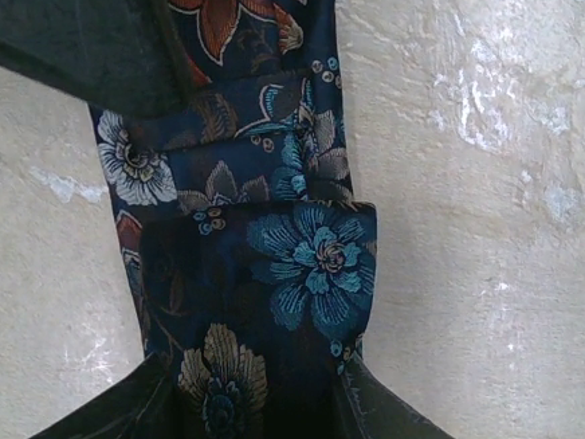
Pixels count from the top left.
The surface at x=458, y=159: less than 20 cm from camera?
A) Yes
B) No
A) Yes

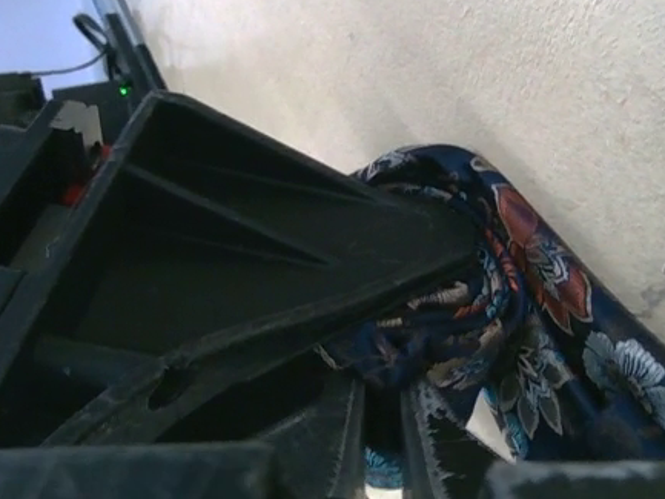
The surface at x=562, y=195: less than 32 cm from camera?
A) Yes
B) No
A) Yes

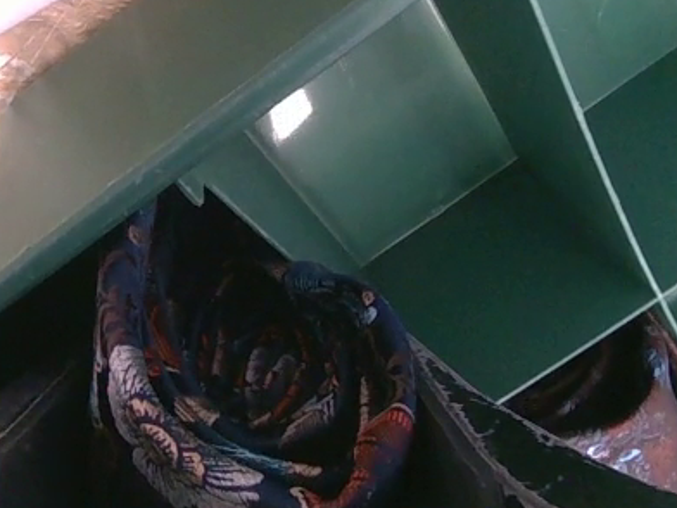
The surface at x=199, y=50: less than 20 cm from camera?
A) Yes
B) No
A) Yes

